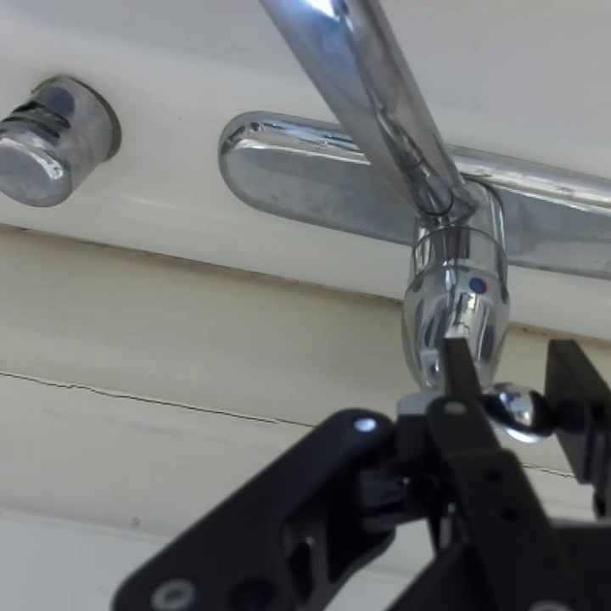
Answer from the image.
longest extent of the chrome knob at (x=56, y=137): 7 centimeters.
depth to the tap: 16 centimeters.
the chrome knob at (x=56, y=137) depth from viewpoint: 29 centimeters.
